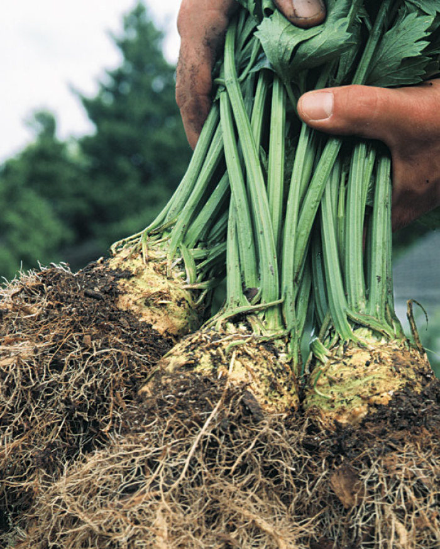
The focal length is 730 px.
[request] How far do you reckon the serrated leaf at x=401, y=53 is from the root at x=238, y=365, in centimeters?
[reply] 20.7 centimeters
